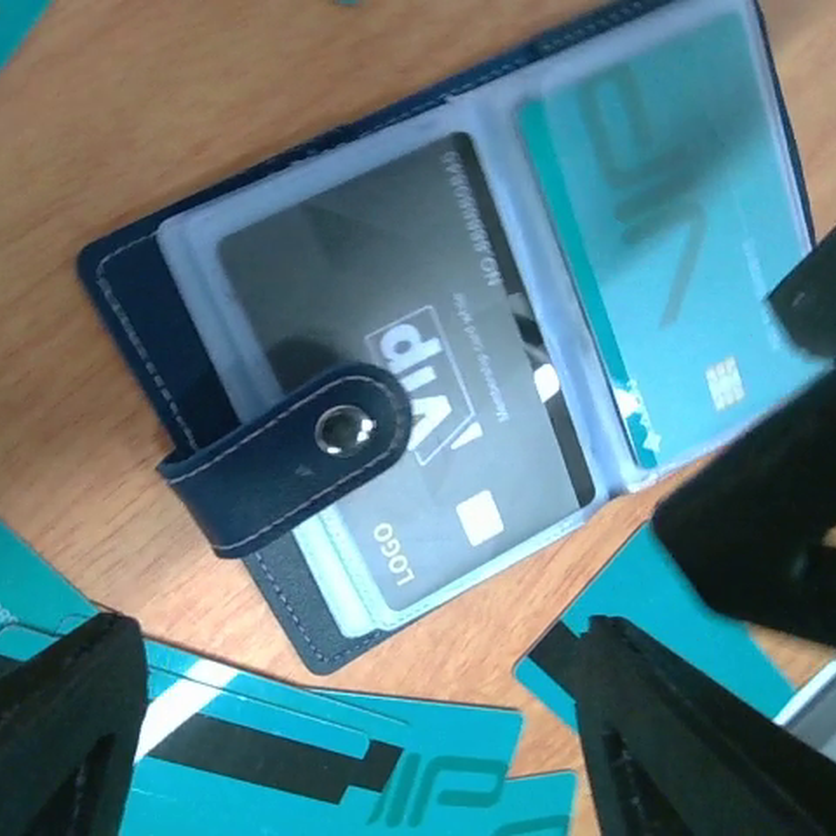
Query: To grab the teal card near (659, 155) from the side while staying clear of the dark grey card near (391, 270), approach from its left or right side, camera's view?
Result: right
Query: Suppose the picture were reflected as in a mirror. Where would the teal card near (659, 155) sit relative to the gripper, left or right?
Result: left
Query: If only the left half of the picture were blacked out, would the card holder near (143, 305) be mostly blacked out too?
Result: yes
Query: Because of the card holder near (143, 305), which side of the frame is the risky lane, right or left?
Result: left
